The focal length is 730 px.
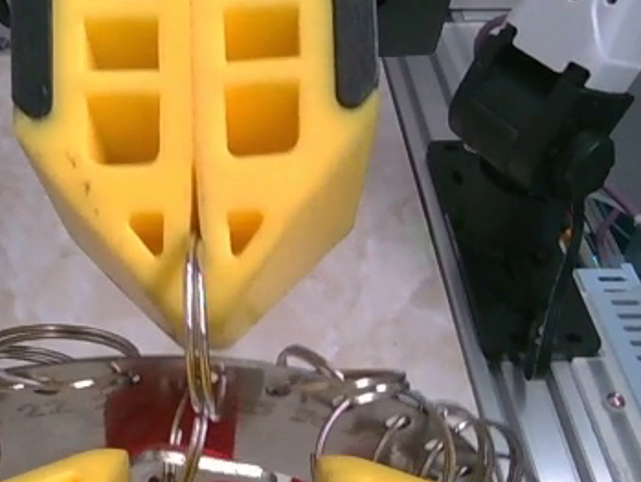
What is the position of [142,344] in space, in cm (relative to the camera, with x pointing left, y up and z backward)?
(11.0, -6.4, -43.7)

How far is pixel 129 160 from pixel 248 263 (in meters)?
0.026

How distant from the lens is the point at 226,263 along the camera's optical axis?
0.095m

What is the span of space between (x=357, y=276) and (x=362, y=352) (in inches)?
2.38

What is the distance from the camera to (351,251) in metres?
0.505

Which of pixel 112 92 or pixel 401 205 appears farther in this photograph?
pixel 401 205

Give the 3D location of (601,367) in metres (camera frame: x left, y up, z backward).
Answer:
(-0.166, -0.075, -0.460)

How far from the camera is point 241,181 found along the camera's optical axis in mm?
96

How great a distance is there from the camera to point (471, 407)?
0.432m

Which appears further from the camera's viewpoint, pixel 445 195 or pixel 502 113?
pixel 445 195

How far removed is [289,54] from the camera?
0.104 metres

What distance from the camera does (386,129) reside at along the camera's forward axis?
0.602 metres

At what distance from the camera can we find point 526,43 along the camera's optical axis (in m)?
0.411

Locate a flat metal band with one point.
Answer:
[11,413]

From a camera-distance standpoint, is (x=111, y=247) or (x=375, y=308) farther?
(x=375, y=308)

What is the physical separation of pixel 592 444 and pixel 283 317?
0.188m

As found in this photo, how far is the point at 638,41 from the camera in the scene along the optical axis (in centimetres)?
39.0

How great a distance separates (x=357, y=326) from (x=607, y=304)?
0.164 m
